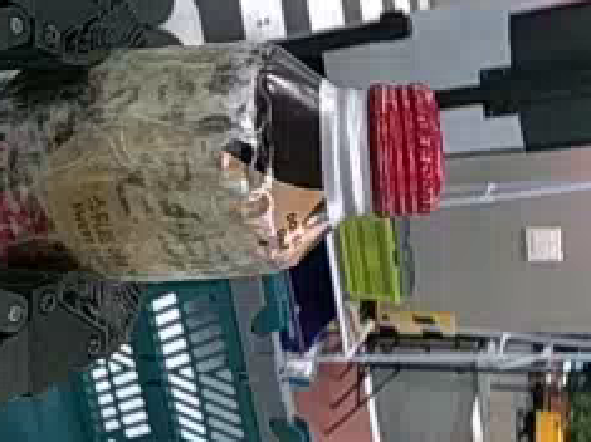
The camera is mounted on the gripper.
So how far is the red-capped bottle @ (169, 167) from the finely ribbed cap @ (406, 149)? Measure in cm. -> Around 6.2 centimetres.
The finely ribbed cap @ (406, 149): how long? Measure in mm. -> Around 37 millimetres.
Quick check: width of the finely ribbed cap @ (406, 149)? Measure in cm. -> Around 2.1 centimetres.
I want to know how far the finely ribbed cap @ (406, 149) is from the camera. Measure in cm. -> Around 15.0 centimetres.
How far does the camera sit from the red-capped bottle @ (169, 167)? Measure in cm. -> Around 13.3 centimetres.
